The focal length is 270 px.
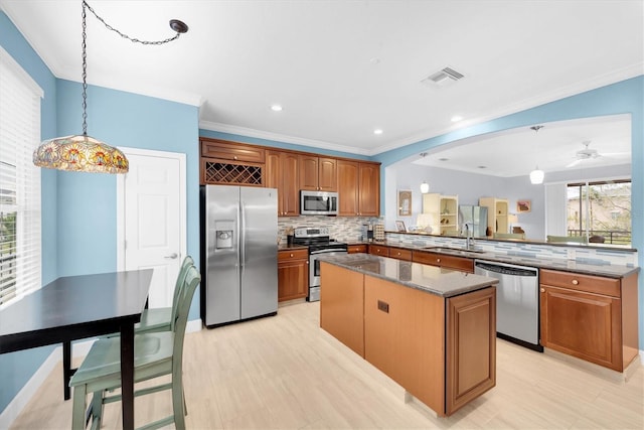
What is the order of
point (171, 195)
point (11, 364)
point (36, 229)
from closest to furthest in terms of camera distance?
point (11, 364) < point (36, 229) < point (171, 195)

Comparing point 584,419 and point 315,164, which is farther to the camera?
point 315,164

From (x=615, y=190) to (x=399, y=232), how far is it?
218 inches

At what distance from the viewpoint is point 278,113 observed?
11.6 feet

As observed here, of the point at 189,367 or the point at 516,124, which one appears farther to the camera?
the point at 516,124

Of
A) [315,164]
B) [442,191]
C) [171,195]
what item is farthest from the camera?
[442,191]

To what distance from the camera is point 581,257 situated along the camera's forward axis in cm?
272

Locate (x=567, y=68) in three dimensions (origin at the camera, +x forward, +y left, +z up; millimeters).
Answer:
(2410, -2186, 1302)

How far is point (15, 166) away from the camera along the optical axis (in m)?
1.97

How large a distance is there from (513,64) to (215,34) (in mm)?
2484

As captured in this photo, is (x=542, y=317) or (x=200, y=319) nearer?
(x=542, y=317)

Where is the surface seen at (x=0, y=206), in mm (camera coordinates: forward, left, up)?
(1790, 2130, 53)

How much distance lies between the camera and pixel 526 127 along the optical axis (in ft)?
10.4

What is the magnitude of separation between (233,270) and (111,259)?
1.23m

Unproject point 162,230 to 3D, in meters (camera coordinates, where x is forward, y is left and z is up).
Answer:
(2.90, 1.71, -0.16)

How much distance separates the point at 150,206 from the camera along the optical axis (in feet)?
9.33

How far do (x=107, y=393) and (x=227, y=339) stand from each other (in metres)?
1.06

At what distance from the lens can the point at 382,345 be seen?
2105 millimetres

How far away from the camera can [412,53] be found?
2.22m

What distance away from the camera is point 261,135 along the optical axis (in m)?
4.32

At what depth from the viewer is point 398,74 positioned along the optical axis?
2.54 meters

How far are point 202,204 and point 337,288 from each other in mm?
1962

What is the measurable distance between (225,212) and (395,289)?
2.23 meters
